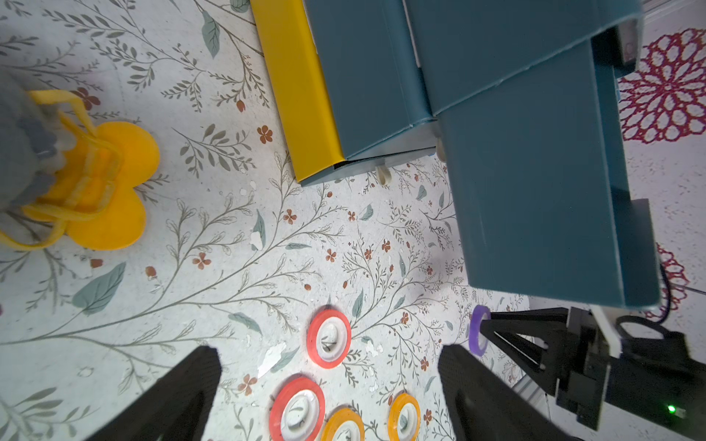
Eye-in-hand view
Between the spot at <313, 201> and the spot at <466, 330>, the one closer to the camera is the spot at <313, 201>.
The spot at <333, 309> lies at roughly 0.261 meters from the camera.
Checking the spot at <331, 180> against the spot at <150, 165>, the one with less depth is the spot at <150, 165>.
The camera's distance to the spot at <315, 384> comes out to 0.237 meters.
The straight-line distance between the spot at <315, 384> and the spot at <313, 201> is 0.168 meters.
